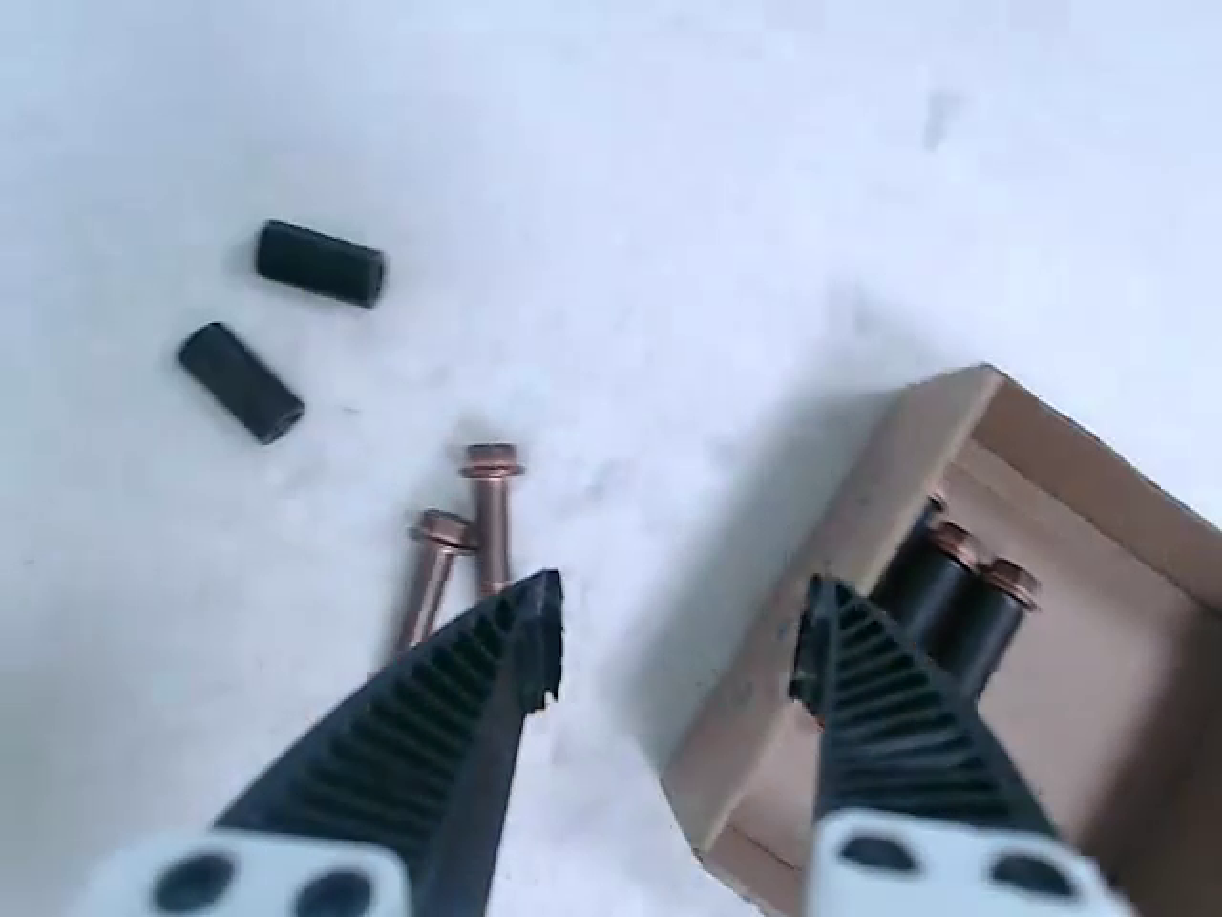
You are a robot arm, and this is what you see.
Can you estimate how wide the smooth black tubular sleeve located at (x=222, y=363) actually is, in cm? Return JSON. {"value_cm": 1.6}
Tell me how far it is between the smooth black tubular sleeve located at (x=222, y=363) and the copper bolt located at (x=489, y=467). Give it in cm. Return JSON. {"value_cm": 7.8}
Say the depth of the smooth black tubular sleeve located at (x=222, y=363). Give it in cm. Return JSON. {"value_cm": 23.8}
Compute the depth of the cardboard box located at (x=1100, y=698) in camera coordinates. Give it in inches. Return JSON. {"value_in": 11.1}
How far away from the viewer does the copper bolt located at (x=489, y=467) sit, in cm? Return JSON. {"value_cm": 24.7}
